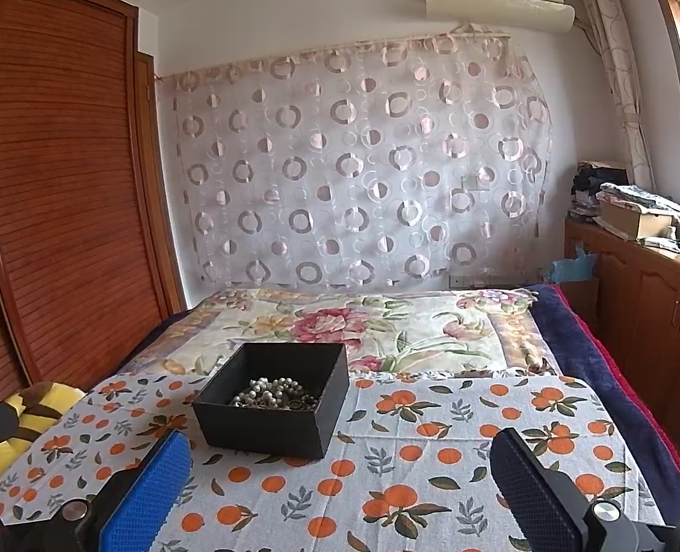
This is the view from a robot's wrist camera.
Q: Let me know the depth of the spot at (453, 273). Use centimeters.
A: 217
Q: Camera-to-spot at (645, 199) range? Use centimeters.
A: 121
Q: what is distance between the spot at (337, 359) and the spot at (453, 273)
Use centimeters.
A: 189
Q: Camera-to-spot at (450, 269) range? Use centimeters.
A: 216
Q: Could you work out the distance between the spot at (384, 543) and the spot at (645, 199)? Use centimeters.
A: 175
